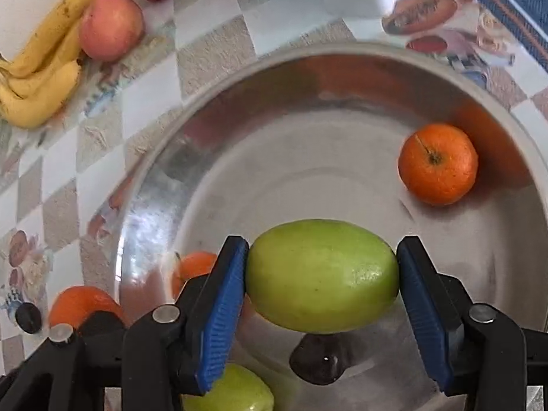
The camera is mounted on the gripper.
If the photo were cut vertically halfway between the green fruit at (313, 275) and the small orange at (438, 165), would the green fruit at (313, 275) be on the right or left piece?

left

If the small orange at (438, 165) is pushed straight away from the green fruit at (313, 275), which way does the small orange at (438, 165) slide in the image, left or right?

right

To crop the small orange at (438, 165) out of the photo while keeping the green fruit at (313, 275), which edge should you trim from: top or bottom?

top

